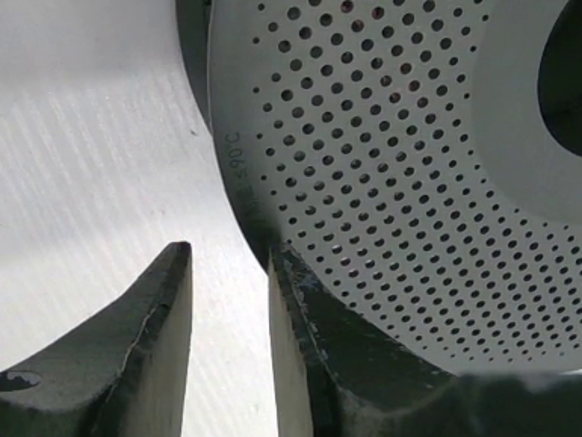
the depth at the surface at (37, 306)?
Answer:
about 223 mm
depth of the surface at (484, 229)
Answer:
about 170 mm
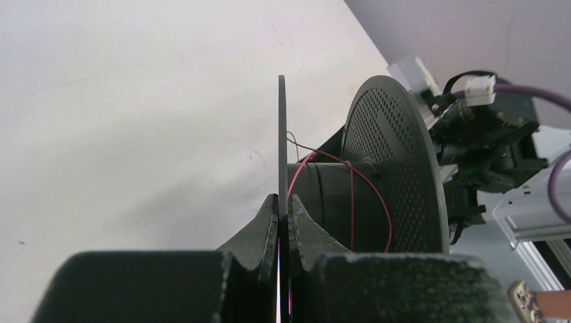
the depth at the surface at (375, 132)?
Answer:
about 184 mm
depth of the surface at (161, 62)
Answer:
about 476 mm
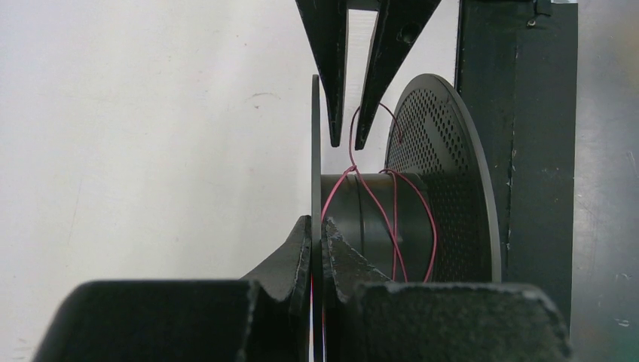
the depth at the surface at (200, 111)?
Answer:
about 401 mm
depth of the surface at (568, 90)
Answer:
about 370 mm
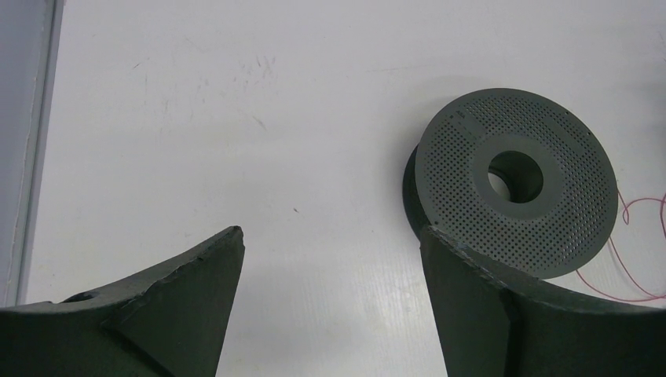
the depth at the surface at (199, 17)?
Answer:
about 482 mm
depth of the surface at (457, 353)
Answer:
about 105 mm
